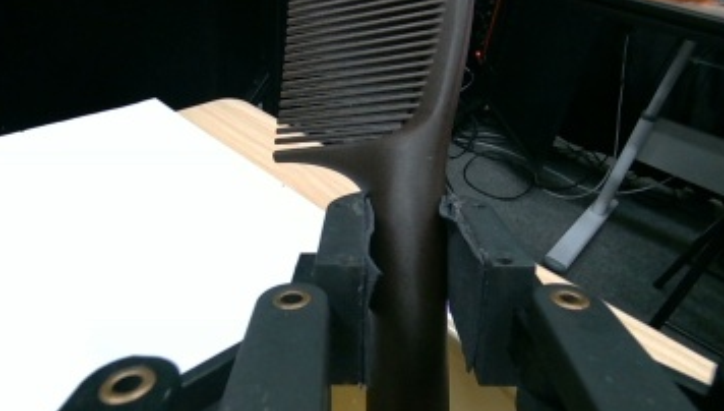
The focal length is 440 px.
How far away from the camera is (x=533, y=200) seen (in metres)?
1.582

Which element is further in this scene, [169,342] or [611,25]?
[611,25]

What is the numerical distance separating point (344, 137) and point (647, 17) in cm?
84.7

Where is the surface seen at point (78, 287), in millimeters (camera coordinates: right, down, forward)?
(-166, 48, 258)

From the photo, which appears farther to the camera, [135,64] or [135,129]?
[135,64]

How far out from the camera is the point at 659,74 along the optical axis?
1406 millimetres

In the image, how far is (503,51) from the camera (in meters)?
1.755

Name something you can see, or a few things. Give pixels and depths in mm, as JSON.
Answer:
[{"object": "comb", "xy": [401, 135], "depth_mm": 97}]

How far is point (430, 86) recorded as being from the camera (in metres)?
0.098

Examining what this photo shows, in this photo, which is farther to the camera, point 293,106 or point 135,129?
point 135,129

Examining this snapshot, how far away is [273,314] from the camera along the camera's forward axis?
67 mm

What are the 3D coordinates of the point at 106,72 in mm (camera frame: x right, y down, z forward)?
(-579, -303, 1004)

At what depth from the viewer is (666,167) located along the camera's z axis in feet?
4.352

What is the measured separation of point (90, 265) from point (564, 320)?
0.946 feet

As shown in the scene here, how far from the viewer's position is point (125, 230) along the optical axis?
300 mm

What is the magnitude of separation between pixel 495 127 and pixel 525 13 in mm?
533

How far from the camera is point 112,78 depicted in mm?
1023

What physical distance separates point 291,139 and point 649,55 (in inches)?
64.86
